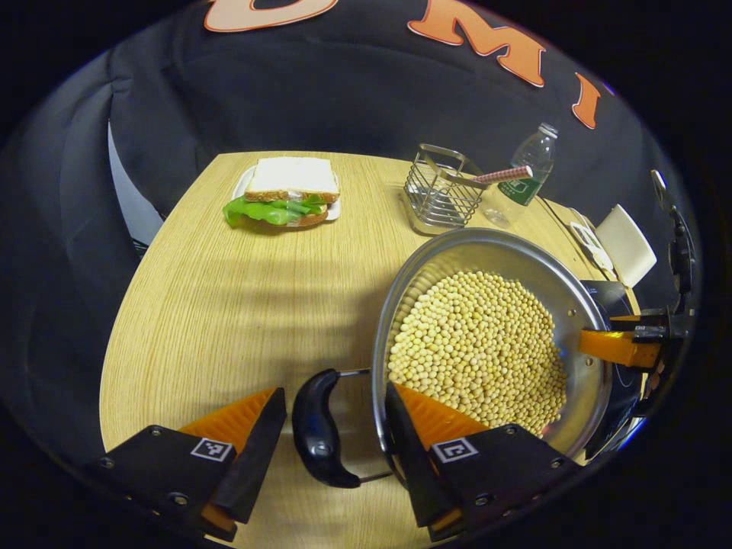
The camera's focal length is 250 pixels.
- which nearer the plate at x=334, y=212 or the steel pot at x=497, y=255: the steel pot
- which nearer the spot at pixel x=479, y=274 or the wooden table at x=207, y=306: the wooden table at x=207, y=306
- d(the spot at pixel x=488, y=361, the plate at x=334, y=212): 26 cm
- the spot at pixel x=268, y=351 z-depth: 19 cm
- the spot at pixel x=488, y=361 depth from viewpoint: 19 cm
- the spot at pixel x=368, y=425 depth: 16 cm
